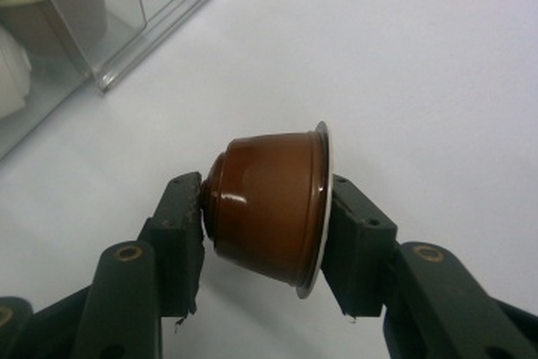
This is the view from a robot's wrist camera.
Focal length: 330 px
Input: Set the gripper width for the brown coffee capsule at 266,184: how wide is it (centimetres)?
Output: I'd put it at 3.4 cm.
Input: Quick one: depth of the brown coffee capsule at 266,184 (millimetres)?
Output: It's 85 mm away.
